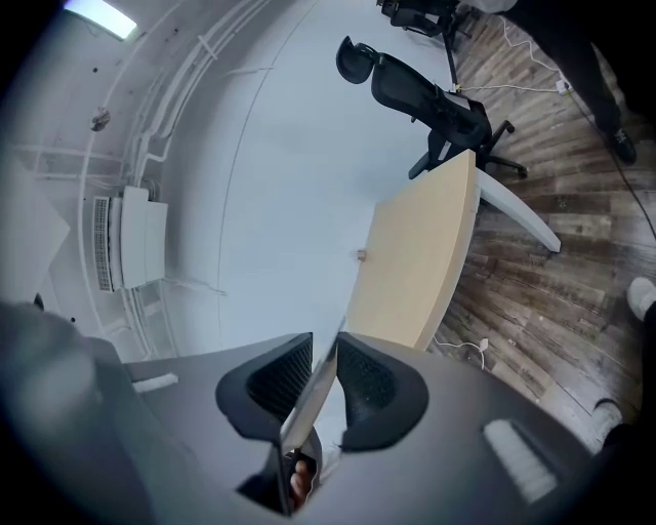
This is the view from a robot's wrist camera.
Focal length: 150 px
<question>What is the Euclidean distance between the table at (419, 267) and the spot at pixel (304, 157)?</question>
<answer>127.5 cm</answer>
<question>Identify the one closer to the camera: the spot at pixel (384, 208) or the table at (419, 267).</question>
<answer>The table at (419, 267)</answer>
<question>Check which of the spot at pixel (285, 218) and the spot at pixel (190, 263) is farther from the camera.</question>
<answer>The spot at pixel (190, 263)</answer>
